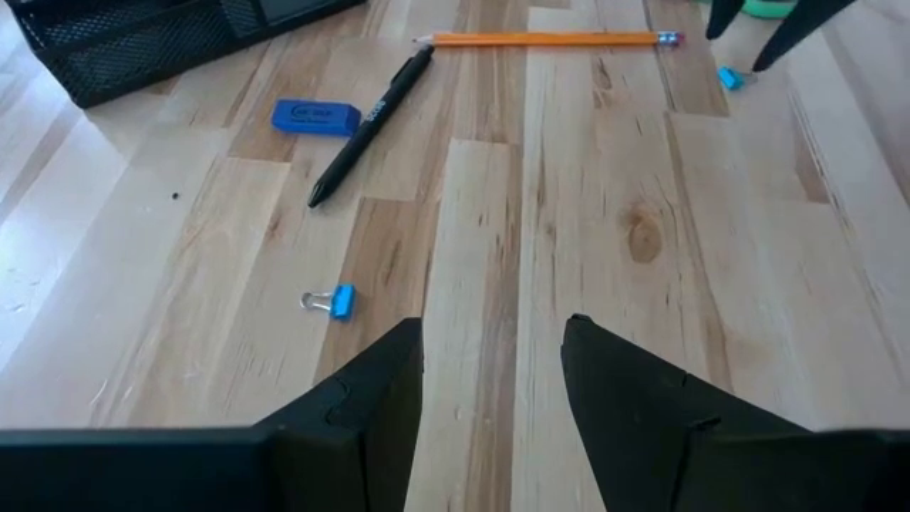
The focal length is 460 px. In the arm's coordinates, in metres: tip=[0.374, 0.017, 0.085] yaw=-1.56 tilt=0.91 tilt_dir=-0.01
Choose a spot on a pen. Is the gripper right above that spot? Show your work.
Pen: pixel (373, 127)
Where the gripper would land: (477, 428)
Offset right in the image ~ -0.057 m
Offset up in the image ~ 0.164 m
Image right, in the arm's axes = (cos(yaw), sin(yaw)) = (cos(-1.56), sin(-1.56)) = (0.011, -1.000)
Image up, in the arm's axes = (-sin(yaw), cos(yaw)) = (1.000, 0.011)
Move = offset right * image right + offset up * image up = -0.057 * (0.011, -1.000) + 0.164 * (1.000, 0.011) = (0.163, 0.059) m
Goal = tip + move = (0.374, 0.017) + (0.163, 0.059) = (0.537, 0.076) m
Length of the move = sqrt(0.163**2 + 0.059**2) = 0.173 m
Lined up (within 0.02 m)? 0.173 >= 0.02, so no
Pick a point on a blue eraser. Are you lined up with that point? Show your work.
Blue eraser: pixel (316, 117)
Where the gripper would land: (477, 428)
Offset right in the image ~ -0.090 m
Offset up in the image ~ 0.168 m
Image right, in the arm's axes = (cos(yaw), sin(yaw)) = (cos(-1.56), sin(-1.56)) = (0.011, -1.000)
Image up, in the arm's axes = (-sin(yaw), cos(yaw)) = (1.000, 0.011)
Move = offset right * image right + offset up * image up = -0.090 * (0.011, -1.000) + 0.168 * (1.000, 0.011) = (0.167, 0.092) m
Goal = tip + move = (0.374, 0.017) + (0.167, 0.092) = (0.541, 0.109) m
Length of the move = sqrt(0.167**2 + 0.092**2) = 0.191 m
Lined up (within 0.02 m)? 0.191 >= 0.02, so no
